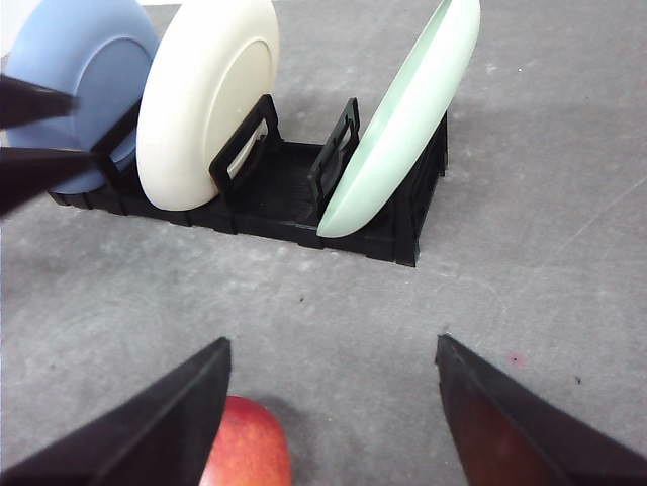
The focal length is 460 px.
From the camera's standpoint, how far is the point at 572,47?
49.9 cm

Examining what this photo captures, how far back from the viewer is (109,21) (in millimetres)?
380

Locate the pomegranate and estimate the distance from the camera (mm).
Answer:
[248, 446], 229 mm

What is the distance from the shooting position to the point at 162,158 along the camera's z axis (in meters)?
0.323

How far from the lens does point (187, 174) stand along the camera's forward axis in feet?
1.143

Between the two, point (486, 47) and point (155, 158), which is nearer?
point (155, 158)

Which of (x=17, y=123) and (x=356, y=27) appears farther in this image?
(x=356, y=27)

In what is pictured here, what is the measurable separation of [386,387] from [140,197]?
0.973 ft

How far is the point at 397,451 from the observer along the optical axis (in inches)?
10.76

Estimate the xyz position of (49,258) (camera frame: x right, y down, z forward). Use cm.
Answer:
(-27.2, 1.6, 44.1)

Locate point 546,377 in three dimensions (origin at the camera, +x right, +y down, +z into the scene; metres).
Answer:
(0.132, 0.084, 0.284)

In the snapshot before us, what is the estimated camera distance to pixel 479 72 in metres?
0.503

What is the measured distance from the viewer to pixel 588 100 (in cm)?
43.9

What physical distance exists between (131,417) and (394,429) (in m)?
0.227

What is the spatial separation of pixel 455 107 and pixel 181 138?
0.931ft

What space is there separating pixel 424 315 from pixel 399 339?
2.6 centimetres

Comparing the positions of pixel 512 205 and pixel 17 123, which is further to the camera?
pixel 512 205

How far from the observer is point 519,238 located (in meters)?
0.353
